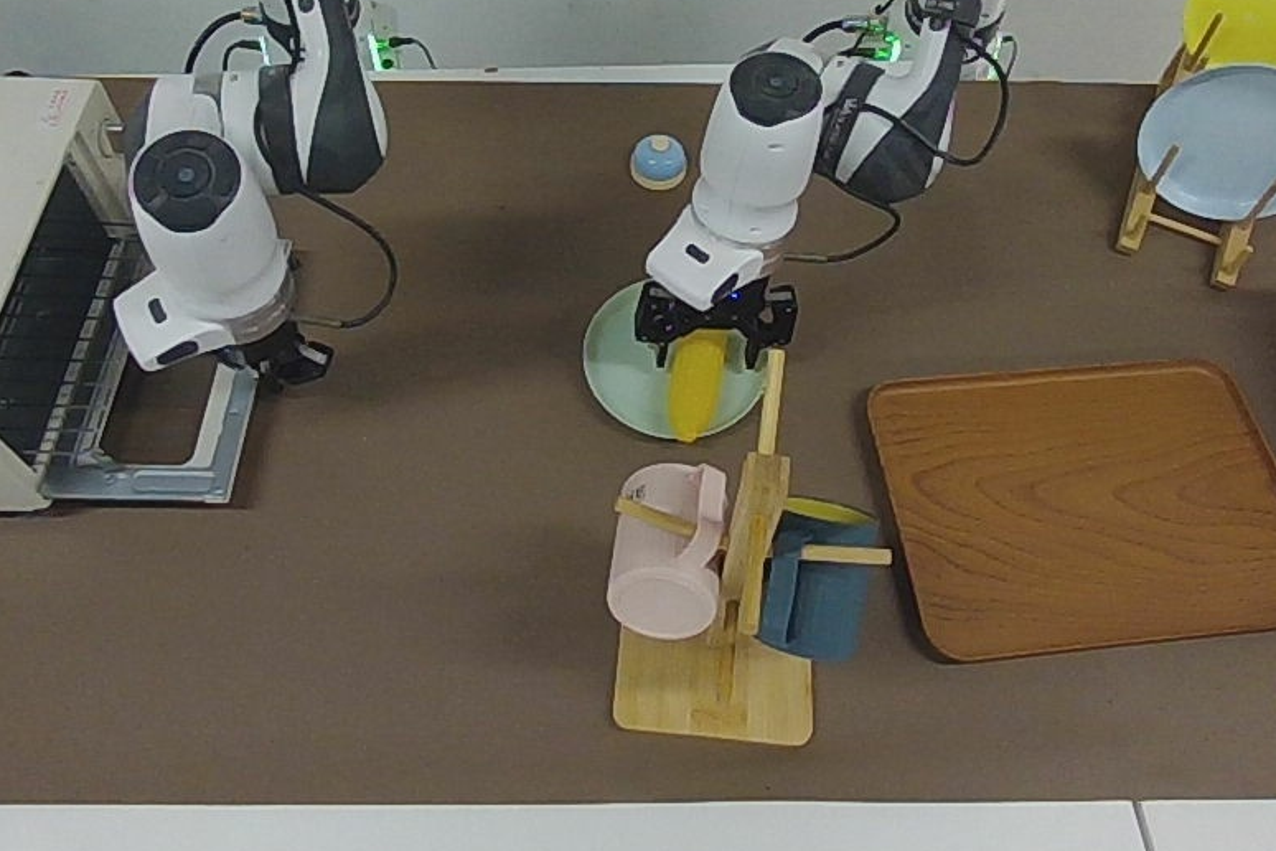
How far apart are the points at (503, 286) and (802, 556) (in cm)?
50.3
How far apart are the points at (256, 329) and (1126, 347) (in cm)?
83.4
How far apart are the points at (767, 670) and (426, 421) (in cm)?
38.6
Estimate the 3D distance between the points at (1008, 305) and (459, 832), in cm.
71.5
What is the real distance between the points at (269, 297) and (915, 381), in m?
0.60
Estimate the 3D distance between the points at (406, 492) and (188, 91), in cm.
40.4
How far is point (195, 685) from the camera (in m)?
0.83
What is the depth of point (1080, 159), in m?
1.18
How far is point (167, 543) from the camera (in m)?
0.90
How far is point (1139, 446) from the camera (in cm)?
96.7
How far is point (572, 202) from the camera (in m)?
1.14
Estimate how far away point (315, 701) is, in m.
0.83
